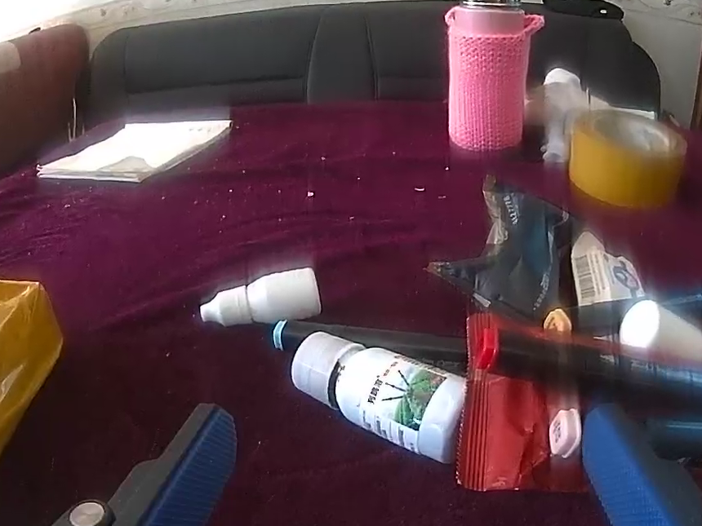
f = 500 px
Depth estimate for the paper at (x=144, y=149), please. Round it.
Around 50 centimetres.
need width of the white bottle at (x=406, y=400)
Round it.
Around 3 centimetres.
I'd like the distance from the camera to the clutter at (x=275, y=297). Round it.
Around 25 centimetres.
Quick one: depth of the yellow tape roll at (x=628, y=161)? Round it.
Around 37 centimetres.
